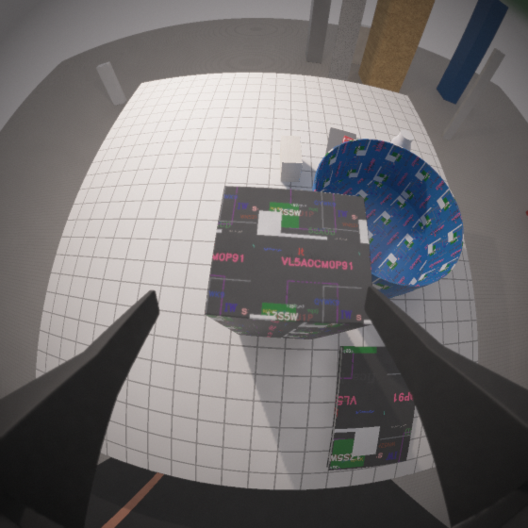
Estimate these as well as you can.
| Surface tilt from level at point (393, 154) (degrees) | 88 degrees |
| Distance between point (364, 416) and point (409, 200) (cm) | 40.5 centimetres |
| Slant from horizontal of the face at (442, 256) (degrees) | 87 degrees |
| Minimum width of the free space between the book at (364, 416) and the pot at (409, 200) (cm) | 7.7 centimetres |
